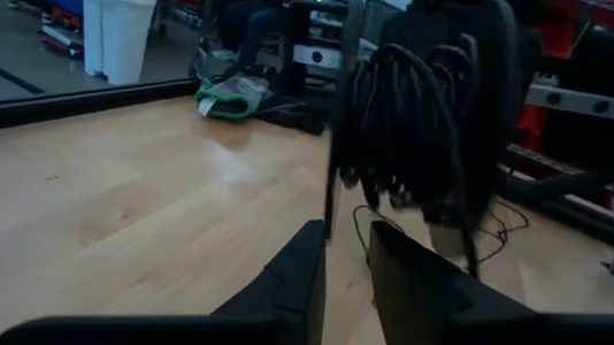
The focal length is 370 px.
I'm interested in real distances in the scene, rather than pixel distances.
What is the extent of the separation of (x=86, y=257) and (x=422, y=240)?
0.924ft

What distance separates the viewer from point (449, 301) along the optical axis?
0.061 m

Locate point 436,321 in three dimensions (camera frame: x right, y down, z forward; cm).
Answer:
(2.2, 2.5, 6.1)

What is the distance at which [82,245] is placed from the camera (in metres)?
0.239

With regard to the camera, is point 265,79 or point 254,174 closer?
point 254,174

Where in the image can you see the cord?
[401, 113]

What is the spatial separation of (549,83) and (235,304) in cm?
18.4

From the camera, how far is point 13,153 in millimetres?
302

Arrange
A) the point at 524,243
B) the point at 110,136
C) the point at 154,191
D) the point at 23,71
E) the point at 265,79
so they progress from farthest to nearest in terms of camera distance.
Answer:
the point at 23,71 > the point at 265,79 > the point at 524,243 > the point at 110,136 > the point at 154,191

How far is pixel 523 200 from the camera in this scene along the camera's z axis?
20.53 inches

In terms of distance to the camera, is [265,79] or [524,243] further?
[265,79]

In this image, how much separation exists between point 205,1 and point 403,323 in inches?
154.86

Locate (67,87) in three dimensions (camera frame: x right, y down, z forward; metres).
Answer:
(-1.504, -0.530, 2.349)

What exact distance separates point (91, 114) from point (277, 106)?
0.783 ft

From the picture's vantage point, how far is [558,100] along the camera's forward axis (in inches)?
6.93

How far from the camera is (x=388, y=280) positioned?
8.5 centimetres

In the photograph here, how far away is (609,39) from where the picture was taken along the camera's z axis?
0.164m

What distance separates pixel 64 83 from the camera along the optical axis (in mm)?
2405
